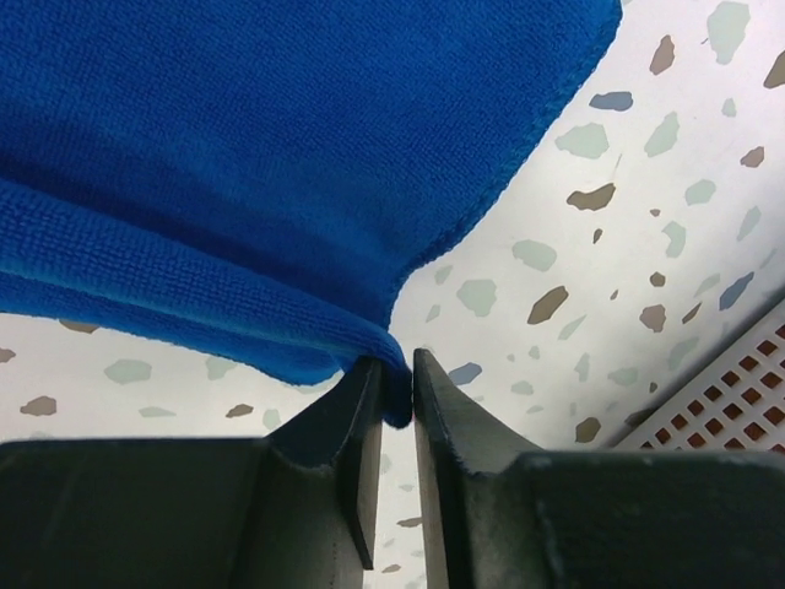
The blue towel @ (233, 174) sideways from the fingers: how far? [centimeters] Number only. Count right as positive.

-4.2

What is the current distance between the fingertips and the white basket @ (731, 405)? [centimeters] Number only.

17.2

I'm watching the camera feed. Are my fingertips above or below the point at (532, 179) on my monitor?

below

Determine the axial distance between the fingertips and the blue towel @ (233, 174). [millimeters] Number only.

23

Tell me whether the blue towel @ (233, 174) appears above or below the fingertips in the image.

above

